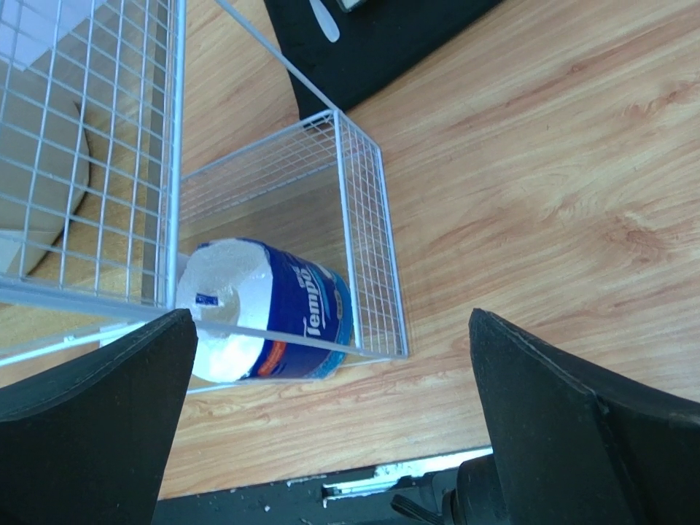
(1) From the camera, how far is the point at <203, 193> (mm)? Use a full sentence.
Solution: The point at <203, 193> is at a depth of 558 millimetres.
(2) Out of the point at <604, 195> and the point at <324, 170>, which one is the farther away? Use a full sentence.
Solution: In this photo, of the point at <604, 195> and the point at <324, 170>, the more distant one is the point at <324, 170>.
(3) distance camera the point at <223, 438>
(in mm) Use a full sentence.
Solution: From the lens, the point at <223, 438> is about 470 millimetres away.
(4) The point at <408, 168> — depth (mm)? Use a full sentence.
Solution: From the viewpoint of this photo, the point at <408, 168> is 428 millimetres away.
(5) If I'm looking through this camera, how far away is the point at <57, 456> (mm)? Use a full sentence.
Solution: The point at <57, 456> is at a depth of 73 millimetres.
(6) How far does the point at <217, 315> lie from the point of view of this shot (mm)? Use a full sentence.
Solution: By my estimate, the point at <217, 315> is 330 millimetres from the camera.
